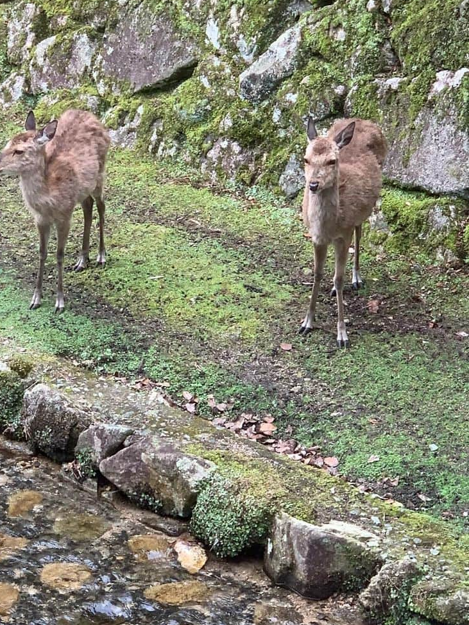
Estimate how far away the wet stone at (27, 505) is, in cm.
580.1
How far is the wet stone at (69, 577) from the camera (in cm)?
517.2
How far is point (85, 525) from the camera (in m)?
5.59
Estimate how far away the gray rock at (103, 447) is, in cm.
589.1
